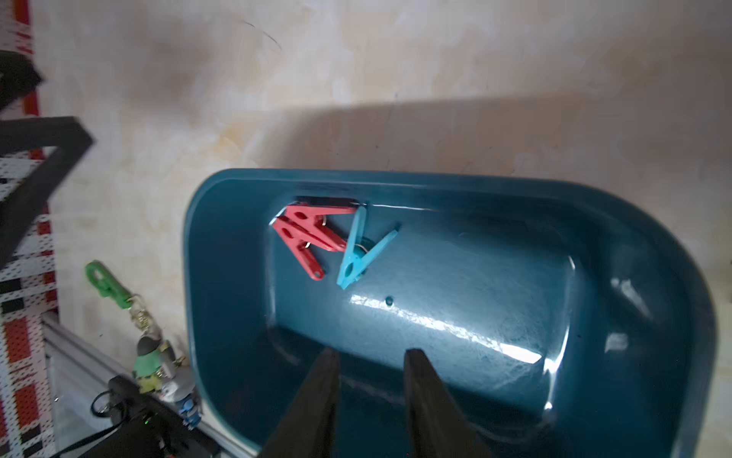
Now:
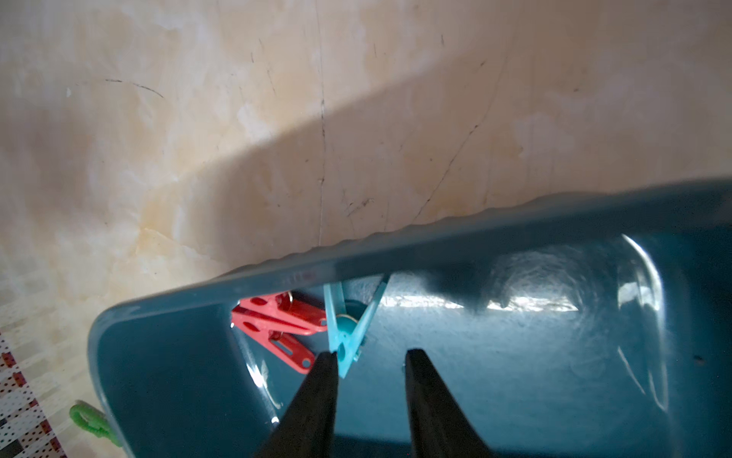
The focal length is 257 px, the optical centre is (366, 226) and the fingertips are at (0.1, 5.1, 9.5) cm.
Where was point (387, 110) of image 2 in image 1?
[437, 116]
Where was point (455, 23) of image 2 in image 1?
[498, 79]
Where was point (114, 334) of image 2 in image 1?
[217, 190]
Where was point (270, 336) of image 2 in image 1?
[299, 244]
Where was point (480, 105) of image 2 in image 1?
[497, 134]
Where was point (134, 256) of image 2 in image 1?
[204, 155]
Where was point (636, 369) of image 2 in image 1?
[541, 339]
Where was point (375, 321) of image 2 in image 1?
[380, 258]
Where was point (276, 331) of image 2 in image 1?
[306, 241]
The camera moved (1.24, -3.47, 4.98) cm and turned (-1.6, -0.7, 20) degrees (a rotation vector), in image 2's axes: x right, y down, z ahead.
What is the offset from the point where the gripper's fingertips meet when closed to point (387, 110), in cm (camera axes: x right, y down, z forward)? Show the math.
In image 1: (437, 116)
Lens distortion: small, but non-square pixels can throw off triangulation
Estimated depth ≈ 11.1 cm
Right of the camera ≈ 0.9 cm
Down from the camera ≈ -4.7 cm
Offset = (right, down, depth) - fingertips = (0.9, -4.7, 11.1) - (0.1, 5.1, 9.5) = (0.8, -9.8, 1.6) cm
Would closing now pinch that exact spot? no
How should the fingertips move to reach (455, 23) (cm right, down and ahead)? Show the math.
In image 1: (498, 79)
Lens distortion: small, but non-square pixels can throw off triangulation
Estimated depth ≈ 9.6 cm
Right of the camera ≈ 3.3 cm
Down from the camera ≈ -7.1 cm
Offset = (right, down, depth) - fingertips = (3.3, -7.1, 9.6) - (0.1, 5.1, 9.5) = (3.2, -12.2, 0.1) cm
Would closing now pinch that exact spot? no
